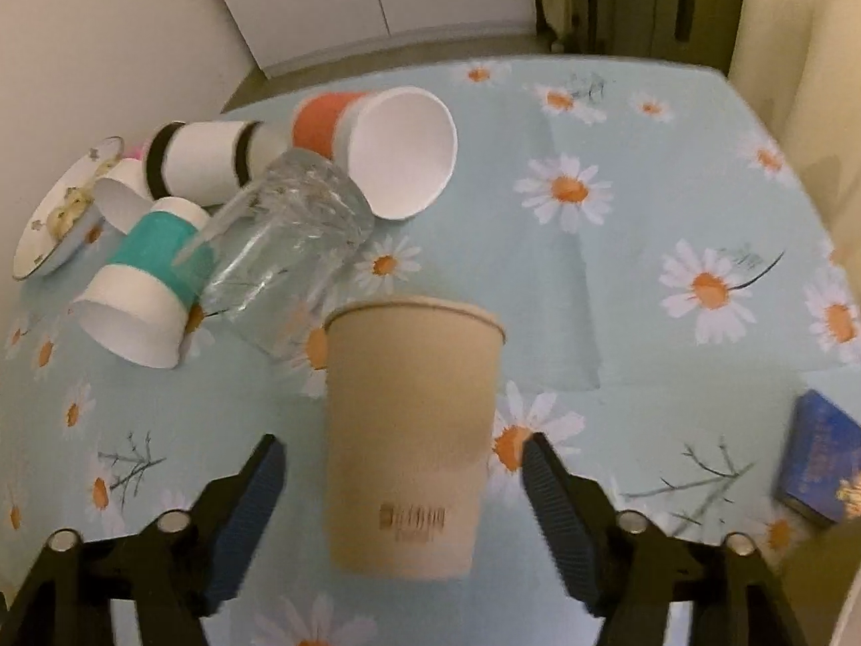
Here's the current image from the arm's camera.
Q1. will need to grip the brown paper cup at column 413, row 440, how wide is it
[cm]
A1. About 5.4 centimeters.

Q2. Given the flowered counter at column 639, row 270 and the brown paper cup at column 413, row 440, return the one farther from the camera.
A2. The flowered counter.

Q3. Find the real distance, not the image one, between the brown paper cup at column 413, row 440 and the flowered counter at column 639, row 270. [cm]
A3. About 14.9 centimeters.

